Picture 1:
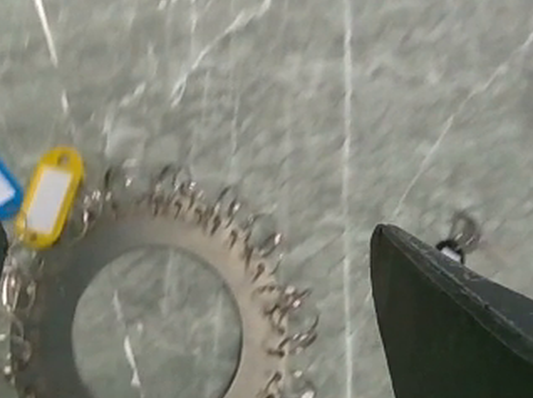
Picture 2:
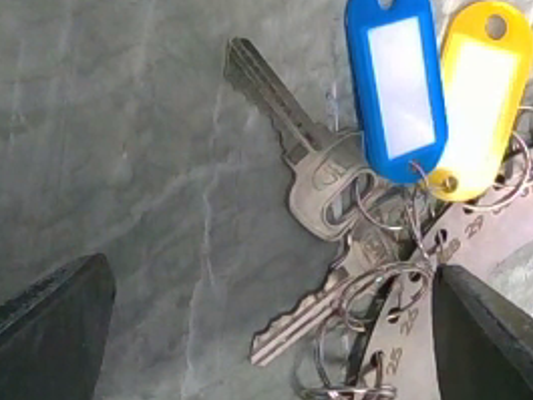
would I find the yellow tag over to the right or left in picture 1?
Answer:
left
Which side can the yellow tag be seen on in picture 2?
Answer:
right
